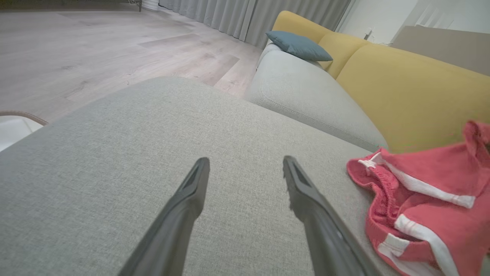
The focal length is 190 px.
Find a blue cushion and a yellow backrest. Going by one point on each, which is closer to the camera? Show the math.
Blue cushion: pixel (298, 46), depth ≈ 151.2 cm
Yellow backrest: pixel (402, 84), depth ≈ 80.0 cm
Depths: 80.0 < 151.2
Closer: yellow backrest
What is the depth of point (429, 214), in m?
0.213
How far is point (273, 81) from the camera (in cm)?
72.5
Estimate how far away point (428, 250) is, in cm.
19.2
